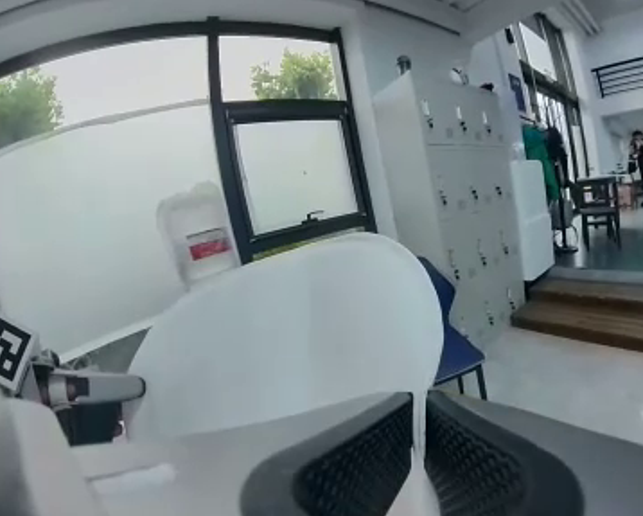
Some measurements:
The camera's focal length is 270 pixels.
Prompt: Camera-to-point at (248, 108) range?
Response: Approximately 1.69 m

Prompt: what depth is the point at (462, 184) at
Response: Approximately 1.43 m

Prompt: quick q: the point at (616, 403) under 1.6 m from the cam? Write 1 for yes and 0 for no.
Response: 1

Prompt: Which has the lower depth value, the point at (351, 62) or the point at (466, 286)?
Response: The point at (466, 286)

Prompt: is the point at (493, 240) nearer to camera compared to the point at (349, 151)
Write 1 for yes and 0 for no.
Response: 1

